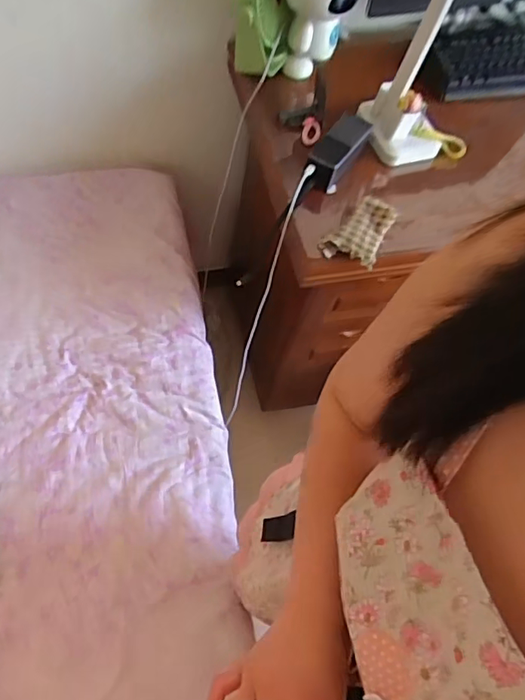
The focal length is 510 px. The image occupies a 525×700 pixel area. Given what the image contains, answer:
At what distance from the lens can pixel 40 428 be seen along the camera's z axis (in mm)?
909

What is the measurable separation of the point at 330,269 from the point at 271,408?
65.1 cm

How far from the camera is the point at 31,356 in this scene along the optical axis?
977 millimetres

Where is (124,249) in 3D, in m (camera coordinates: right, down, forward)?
(-0.320, -0.223, 1.164)

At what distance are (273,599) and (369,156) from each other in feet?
2.330

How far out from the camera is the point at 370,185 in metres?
0.959

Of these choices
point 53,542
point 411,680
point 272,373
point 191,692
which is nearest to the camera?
point 411,680

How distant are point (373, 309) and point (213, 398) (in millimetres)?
361

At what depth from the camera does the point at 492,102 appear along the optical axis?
1.036 meters

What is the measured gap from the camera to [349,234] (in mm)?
839

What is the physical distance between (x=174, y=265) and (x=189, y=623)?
2.307 ft

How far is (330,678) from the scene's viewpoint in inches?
15.15

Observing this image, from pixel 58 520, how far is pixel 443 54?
105.0 centimetres

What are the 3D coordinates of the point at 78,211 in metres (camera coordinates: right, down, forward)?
(-0.433, -0.314, 1.178)

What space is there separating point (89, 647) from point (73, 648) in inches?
0.98

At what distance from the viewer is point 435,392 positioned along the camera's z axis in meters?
0.275

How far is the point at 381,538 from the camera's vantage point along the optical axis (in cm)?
32.3

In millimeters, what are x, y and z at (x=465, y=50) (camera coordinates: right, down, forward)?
(338, -507, 1047)

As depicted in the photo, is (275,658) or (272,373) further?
(272,373)

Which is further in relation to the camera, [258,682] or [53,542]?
[53,542]

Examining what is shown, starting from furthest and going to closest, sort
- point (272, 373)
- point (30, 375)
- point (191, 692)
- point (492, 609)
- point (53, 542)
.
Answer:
point (272, 373)
point (30, 375)
point (53, 542)
point (191, 692)
point (492, 609)

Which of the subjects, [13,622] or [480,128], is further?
[480,128]

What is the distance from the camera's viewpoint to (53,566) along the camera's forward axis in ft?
2.549
